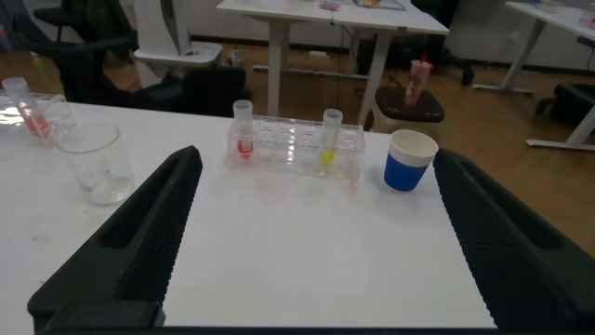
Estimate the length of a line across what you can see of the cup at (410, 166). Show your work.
Real size ≈ 10.1 cm
Edges: (406, 191), (416, 132)
Apparent size = √((416 - 406)² + (191 - 132)²) = 60 px
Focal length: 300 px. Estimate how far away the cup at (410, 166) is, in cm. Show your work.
Distance = focal length × real size / apparent size = 300 × 10.1 / 60 = 50.5 cm
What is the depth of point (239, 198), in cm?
49.7
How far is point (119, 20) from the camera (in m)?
2.37
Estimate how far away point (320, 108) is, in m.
2.27
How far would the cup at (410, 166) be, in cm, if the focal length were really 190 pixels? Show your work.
Distance = focal length × real size / apparent size = 190 × 10.1 / 60 = 32.0 cm
